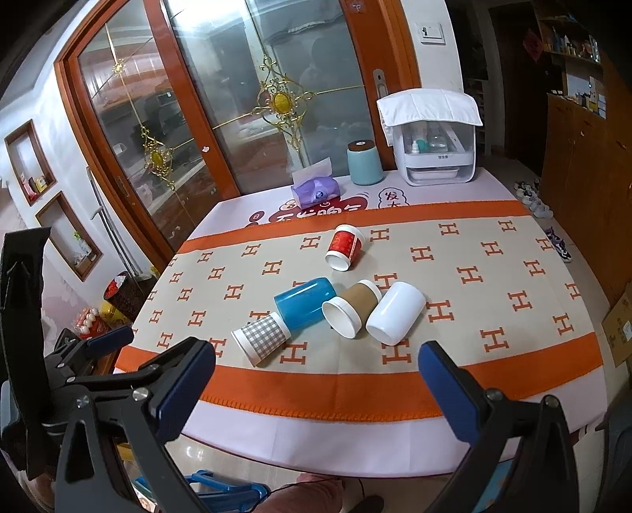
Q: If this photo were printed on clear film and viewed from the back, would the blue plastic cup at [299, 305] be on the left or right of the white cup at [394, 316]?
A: right
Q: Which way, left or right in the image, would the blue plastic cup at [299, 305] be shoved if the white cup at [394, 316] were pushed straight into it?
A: left
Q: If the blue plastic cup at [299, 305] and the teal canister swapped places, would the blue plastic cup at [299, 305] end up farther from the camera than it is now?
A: yes
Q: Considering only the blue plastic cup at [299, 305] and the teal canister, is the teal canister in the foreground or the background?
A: the background
